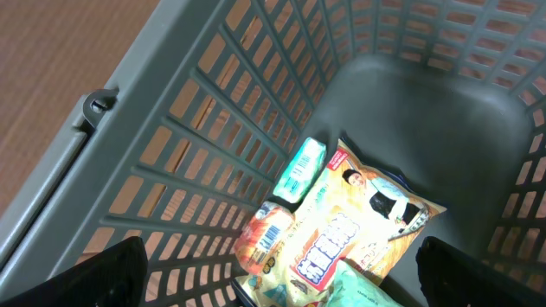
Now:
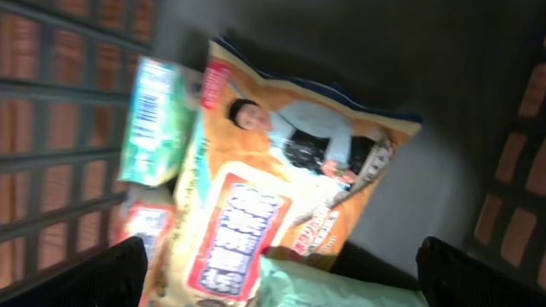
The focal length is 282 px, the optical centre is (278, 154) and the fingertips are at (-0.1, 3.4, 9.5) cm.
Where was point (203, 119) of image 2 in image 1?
[327, 174]
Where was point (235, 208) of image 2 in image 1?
[334, 226]
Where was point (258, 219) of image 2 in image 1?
[345, 236]
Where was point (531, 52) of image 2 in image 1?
[510, 188]
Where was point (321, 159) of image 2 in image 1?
[389, 210]
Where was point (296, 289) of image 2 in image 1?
[359, 283]
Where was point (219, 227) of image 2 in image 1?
[320, 235]
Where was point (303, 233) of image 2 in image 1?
[368, 253]
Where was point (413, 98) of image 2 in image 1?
[443, 197]
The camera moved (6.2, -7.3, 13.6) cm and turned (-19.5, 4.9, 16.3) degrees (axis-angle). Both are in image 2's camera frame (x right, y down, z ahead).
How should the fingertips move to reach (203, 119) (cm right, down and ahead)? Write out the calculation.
In image 1: (327, 174)
Lens distortion: small
Without the rotation = (327, 174) rotated by (19.5, -4.9, -16.3) degrees = (294, 66)
Disparity in x = 294 - 203 = 91 px
Pixels from centre = 294 - 278 = 16 px
Depth = (focal length * move right - pixels from centre * move ahead) / disparity = (282 * 6.2 - 16 * 13.6) / 91 = (1748.4 - 217.6) / 91 = 1530.8 / 91 = 16.8 cm
Right of the camera = (x - centre x) * depth / focal length = (203 - 278) * 16.8 / 282 = -4.5 cm
Down from the camera = (y - centre y) * depth / focal length = (119 - 154) * 16.8 / 282 = -2.1 cm
Offset = (right, down, depth) - fingertips = (-4.5, -2.1, 16.8) - (-0.1, 3.4, 9.5) = (-4.4, -5.5, 7.3) cm
Between the fingers? no
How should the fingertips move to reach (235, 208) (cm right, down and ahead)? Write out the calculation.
In image 1: (334, 226)
Lens distortion: small
Without the rotation = (334, 226) rotated by (19.5, -4.9, -16.3) degrees = (312, 115)
Disparity in y = 115 - 208 = -93 px
Pixels from centre = 115 - 154 = -39 px
Depth = (focal length * move down - pixels from centre * move ahead) / disparity = (282 * (-7.3) - (-39) * 13.6) / (-93) = (-2058.6 - (-530.4)) / (-93) = -1528.2 / (-93) = 16.4 cm
Right of the camera = (x - centre x) * depth / focal length = (235 - 278) * 16.4 / 282 = -2.5 cm
Down from the camera = (y - centre y) * depth / focal length = (208 - 154) * 16.4 / 282 = 3.1 cm
Offset = (right, down, depth) - fingertips = (-2.5, 3.1, 16.4) - (-0.1, 3.4, 9.5) = (-2.4, -0.3, 6.9) cm
Between the fingers? no
